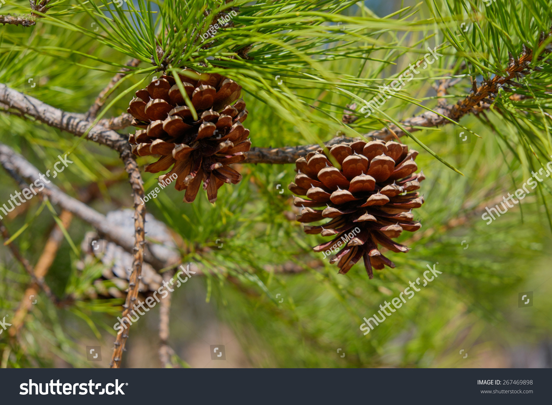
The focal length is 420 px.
**is the open pine cone at [359, 200] over 2 in wide
Format: JSON**
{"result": true}

